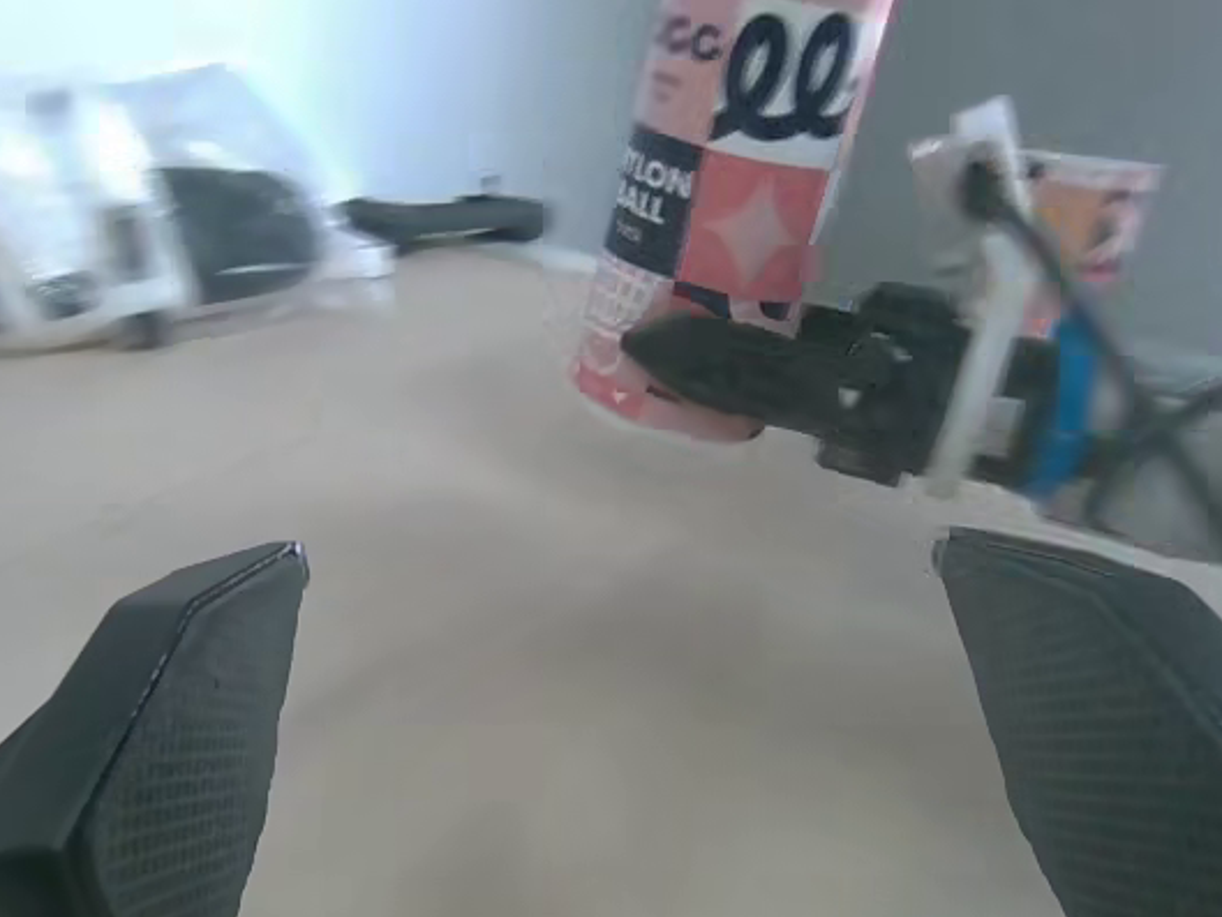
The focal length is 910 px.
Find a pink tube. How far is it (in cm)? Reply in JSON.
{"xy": [756, 84], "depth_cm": 28.1}
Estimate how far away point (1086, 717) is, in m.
0.07
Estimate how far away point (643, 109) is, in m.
0.31
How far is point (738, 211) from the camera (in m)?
0.30
